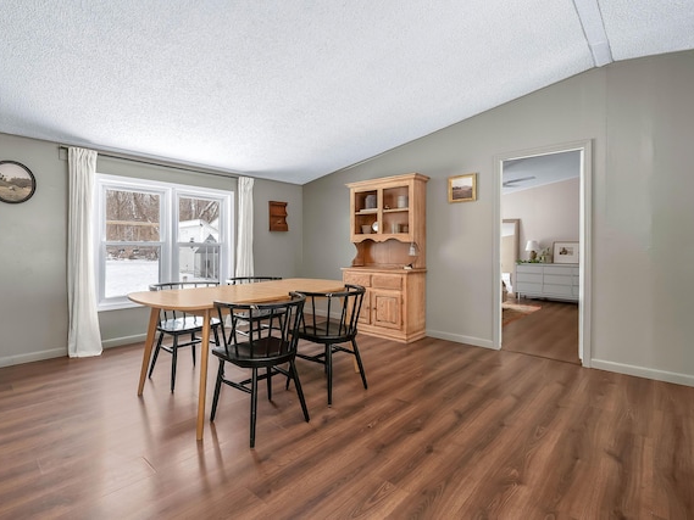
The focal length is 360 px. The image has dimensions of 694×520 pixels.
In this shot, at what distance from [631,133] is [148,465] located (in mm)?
4398

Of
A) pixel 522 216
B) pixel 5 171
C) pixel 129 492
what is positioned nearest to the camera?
pixel 129 492

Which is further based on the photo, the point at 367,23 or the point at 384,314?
the point at 384,314

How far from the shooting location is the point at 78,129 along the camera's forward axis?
3.23 metres

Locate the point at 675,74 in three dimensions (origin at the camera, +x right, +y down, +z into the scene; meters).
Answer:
(2.74, -1.55, 3.11)

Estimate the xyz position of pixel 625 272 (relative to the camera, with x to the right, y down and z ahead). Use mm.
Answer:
(2493, 110, 3323)

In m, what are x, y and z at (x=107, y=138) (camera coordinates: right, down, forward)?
(-2.34, -1.19, 3.45)

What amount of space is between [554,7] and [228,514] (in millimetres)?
3576

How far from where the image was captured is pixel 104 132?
3.32 meters

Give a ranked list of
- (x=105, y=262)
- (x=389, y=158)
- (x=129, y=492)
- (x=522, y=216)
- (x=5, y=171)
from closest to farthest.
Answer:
(x=129, y=492) → (x=5, y=171) → (x=105, y=262) → (x=389, y=158) → (x=522, y=216)

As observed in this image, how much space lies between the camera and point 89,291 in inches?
142

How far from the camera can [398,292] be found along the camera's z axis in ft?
13.9

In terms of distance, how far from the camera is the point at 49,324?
347 cm

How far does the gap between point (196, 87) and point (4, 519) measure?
281cm

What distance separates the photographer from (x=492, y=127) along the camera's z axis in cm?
402

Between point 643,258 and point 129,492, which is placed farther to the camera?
point 643,258

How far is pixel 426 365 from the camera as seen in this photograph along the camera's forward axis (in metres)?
3.41

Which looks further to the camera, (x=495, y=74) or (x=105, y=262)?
(x=105, y=262)

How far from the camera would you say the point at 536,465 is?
189cm

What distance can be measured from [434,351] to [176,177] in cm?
369

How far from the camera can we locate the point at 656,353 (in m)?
3.19

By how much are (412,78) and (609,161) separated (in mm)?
1954

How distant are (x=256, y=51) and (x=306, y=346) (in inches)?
114
